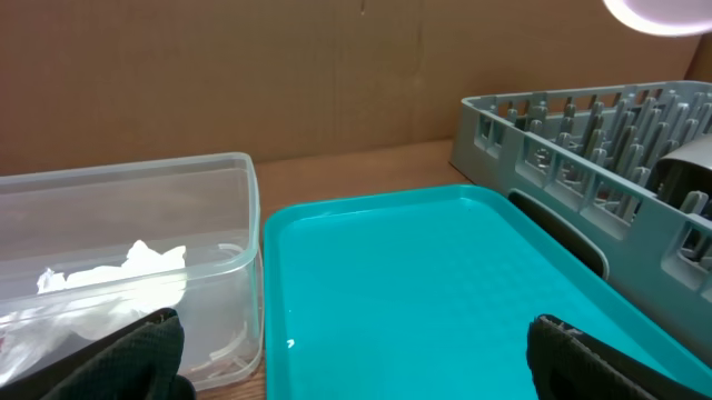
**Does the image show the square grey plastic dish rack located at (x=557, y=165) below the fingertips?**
No

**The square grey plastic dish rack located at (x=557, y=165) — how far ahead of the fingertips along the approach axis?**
About 299 millimetres

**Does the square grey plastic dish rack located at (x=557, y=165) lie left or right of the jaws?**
Right

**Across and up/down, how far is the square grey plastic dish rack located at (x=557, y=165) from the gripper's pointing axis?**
Right 219 millimetres, down 64 millimetres

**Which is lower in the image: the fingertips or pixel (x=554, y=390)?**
Pixel (x=554, y=390)

